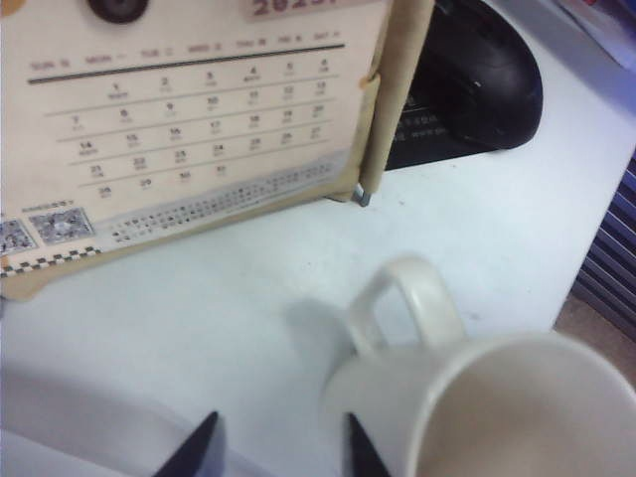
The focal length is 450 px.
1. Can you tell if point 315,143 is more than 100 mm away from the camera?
Yes.
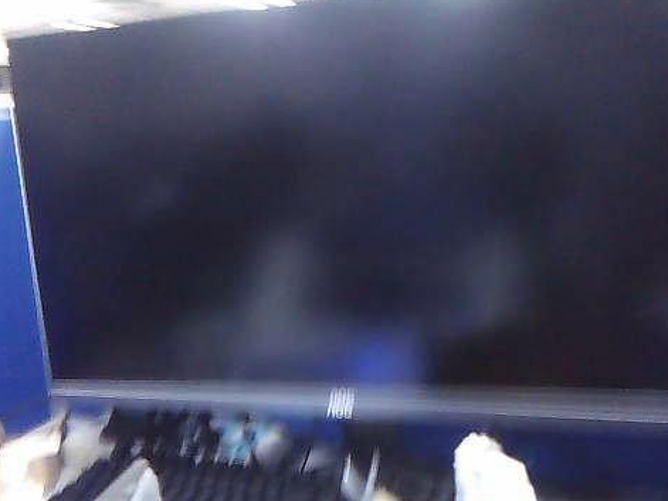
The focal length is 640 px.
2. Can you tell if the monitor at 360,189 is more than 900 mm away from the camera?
No.
